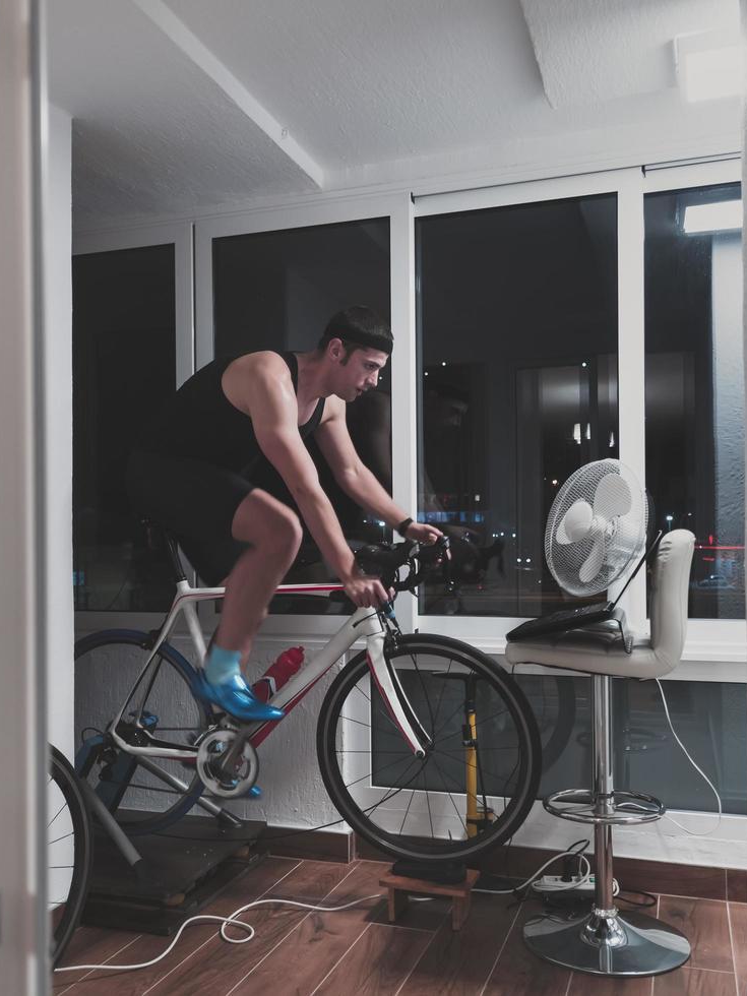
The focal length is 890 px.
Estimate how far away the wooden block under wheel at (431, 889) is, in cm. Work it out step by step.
Endpoints: (380, 880), (477, 879)
Actual span ≈ 29.0 cm
Apparent span = √((477 - 380)² + (880 - 879)²) = 97 px
Distance from the camera = focal length · actual span / apparent span = 890 · 29.0 / 97 = 266.1 cm
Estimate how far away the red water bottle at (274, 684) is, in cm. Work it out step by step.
Endpoints: (295, 646), (252, 746)
Actual span ≈ 37.1 cm
Apparent span = √((295 - 252)² + (746 - 646)²) = 109 px
Distance from the camera = focal length · actual span / apparent span = 890 · 37.1 / 109 = 302.9 cm
